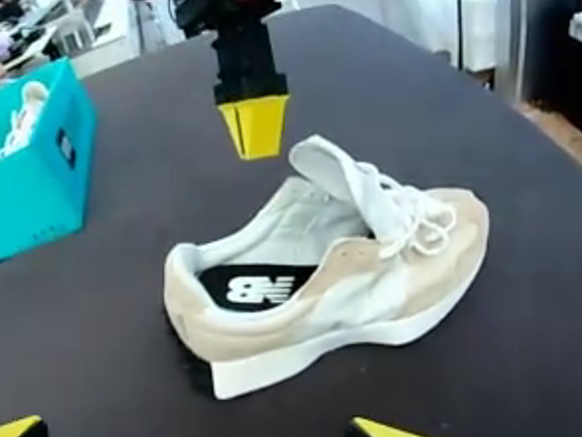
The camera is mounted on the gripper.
In camera coordinates, the sneaker at <339, 275> has a depth of 26.7 cm.
The distance from the camera to pixel <438, 137> comes out to 52.6 cm.
Comparing how far pixel <141, 228> and pixel <284, 347> are from the camera, the farther is pixel <141, 228>.
From the lens, pixel <446, 279> is about 30.9 cm away.
The straight-line distance between pixel <171, 173> and the sneaker at <339, 275> is 35.2 cm.
Measured from the camera, pixel <436, 111> is 57.3 cm away.
